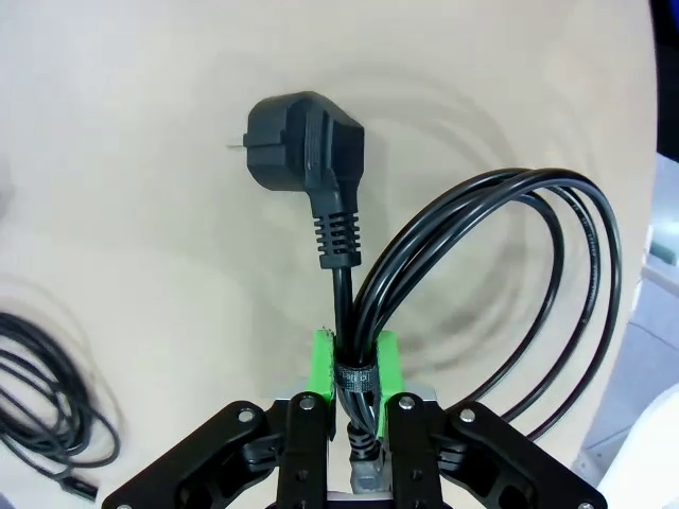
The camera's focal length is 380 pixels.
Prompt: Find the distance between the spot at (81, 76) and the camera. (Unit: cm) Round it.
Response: around 13 centimeters

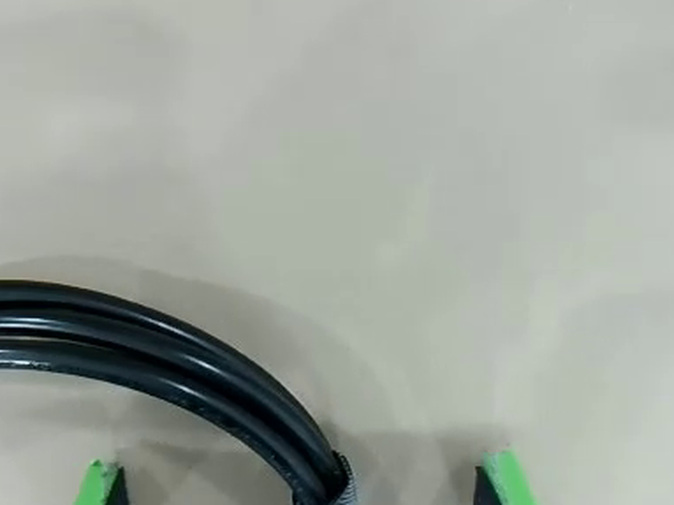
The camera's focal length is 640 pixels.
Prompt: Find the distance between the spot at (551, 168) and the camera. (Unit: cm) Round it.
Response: around 14 centimeters

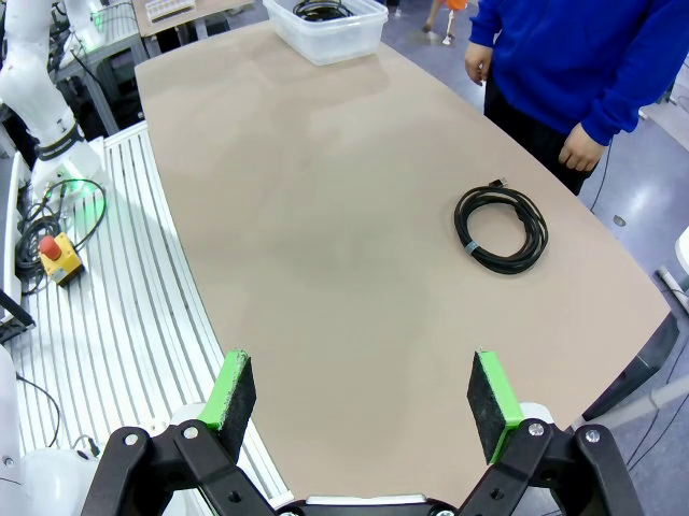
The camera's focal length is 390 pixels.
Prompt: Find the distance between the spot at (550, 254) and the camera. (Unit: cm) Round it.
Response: around 51 centimeters

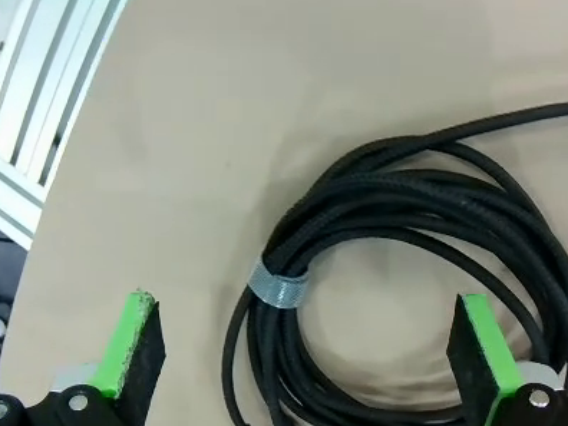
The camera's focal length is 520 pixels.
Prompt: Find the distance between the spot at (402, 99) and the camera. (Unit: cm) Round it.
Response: around 16 centimeters

